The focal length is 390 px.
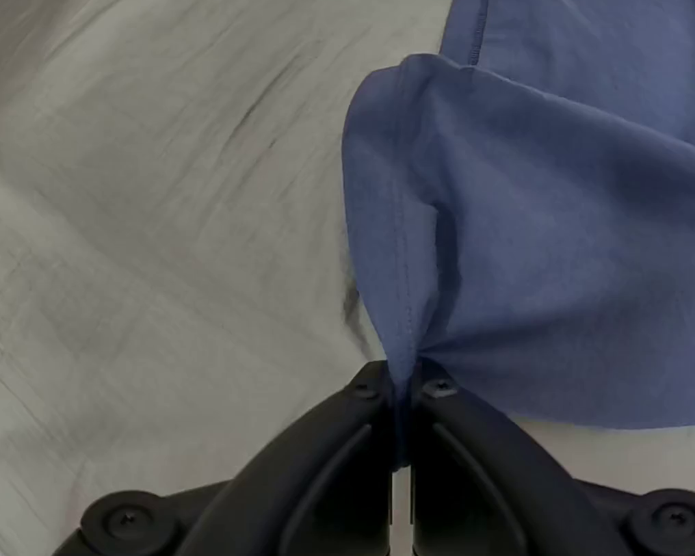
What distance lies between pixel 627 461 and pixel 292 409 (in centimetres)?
13.1

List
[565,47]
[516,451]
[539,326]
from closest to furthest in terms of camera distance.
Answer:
[516,451]
[539,326]
[565,47]

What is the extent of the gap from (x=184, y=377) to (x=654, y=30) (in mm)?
304

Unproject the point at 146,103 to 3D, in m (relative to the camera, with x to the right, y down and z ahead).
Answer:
(-0.103, -0.080, 0.164)

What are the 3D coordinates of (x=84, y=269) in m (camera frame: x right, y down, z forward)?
(-0.115, 0.002, 0.148)

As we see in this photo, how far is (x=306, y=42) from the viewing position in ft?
0.542

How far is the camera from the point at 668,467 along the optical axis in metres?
0.116

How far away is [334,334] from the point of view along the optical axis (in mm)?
137

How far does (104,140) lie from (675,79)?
0.307 meters

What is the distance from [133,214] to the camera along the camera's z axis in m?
0.152

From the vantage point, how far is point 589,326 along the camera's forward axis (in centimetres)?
12.8

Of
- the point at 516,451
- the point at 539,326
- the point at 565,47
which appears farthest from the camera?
the point at 565,47

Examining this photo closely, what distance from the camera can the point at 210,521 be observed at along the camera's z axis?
0.179 feet

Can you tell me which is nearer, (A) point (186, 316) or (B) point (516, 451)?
(B) point (516, 451)

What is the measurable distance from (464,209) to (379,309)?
0.047 meters

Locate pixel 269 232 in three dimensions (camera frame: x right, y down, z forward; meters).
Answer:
(-0.030, -0.017, 0.146)

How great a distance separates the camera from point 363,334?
13.6cm

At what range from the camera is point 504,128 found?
139 mm

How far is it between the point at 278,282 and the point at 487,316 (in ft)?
0.248

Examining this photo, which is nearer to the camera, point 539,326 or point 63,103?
point 539,326

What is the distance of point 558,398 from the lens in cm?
12.6

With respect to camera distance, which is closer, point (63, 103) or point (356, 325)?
point (356, 325)

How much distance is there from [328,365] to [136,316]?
78 mm
